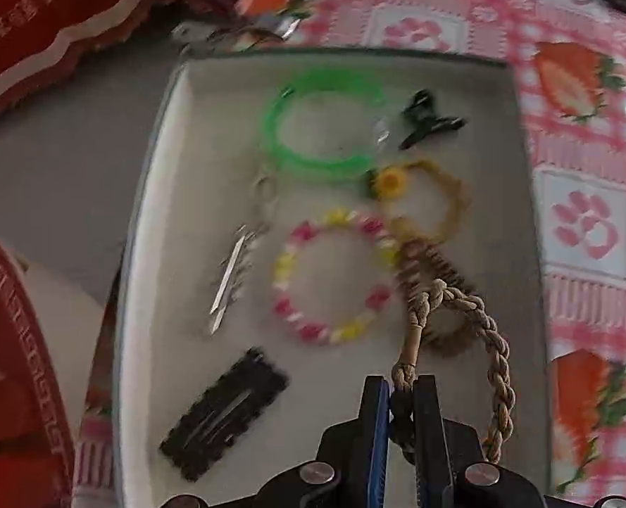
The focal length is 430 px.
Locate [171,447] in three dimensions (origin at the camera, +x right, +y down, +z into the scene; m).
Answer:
(-0.079, 0.099, 0.206)

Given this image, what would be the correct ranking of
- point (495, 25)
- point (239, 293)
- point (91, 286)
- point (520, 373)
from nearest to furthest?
point (520, 373) → point (239, 293) → point (495, 25) → point (91, 286)

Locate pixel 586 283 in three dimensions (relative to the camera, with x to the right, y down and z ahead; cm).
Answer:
(16.0, 1.6, 21.8)

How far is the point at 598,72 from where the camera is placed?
0.865 ft

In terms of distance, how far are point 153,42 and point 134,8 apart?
196 mm

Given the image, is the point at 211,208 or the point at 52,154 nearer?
the point at 211,208

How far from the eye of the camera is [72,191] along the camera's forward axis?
921 mm

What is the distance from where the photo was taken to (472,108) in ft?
0.830

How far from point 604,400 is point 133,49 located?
48.81 inches

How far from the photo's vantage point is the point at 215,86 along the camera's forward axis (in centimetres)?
27.0

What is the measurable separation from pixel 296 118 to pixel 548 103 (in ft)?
0.570

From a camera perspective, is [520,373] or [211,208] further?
[211,208]

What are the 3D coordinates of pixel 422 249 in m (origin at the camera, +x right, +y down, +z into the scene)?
(0.057, -0.003, 0.221)

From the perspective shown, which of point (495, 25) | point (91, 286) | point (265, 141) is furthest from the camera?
point (91, 286)

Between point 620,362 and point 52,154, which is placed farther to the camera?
point 52,154

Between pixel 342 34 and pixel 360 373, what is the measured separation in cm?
23.5

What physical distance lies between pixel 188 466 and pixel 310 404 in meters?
0.075

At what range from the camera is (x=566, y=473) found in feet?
0.620

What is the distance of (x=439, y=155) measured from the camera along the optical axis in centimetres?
24.5

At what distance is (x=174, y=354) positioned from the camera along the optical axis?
227mm

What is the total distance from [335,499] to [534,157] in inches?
9.68

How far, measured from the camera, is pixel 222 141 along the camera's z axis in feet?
0.865

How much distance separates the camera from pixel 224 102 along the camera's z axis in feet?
0.893
